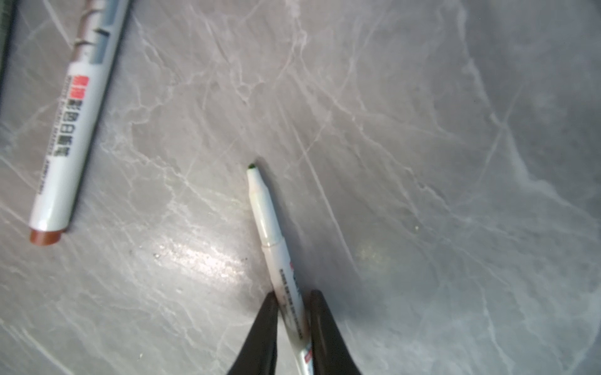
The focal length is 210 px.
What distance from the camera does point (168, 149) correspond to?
0.087m

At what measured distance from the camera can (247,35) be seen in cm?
7.9

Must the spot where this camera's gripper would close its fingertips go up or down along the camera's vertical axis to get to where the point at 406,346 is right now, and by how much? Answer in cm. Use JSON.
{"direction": "down", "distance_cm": 2.2}

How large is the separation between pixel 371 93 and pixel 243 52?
0.168 ft

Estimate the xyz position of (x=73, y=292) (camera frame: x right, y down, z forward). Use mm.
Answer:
(-104, 49, 99)

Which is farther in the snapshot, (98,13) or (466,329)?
(466,329)

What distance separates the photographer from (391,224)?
9.0 cm

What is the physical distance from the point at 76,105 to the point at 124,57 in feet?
0.079

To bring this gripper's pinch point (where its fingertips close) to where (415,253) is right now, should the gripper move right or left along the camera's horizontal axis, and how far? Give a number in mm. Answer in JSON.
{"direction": "right", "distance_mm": 53}

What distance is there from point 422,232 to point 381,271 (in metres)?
0.024

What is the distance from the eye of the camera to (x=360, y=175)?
0.087m

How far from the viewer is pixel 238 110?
0.084 meters

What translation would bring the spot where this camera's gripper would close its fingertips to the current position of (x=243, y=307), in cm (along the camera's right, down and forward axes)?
(-2.4, 0.4, 0.3)

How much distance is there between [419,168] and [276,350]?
0.300 feet

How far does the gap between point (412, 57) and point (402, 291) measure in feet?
0.301

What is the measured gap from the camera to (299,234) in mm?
92

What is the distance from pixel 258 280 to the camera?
0.096m

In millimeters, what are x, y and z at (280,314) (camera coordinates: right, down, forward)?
(-6, 58, 99)

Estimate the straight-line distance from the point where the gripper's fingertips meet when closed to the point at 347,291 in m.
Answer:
0.024

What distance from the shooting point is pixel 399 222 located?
0.090 m

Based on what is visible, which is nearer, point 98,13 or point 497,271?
point 98,13

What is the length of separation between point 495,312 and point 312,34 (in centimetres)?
13.8

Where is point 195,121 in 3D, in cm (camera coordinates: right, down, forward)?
(-4.0, -2.3, 8.5)

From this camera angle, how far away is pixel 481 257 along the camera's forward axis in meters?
0.092
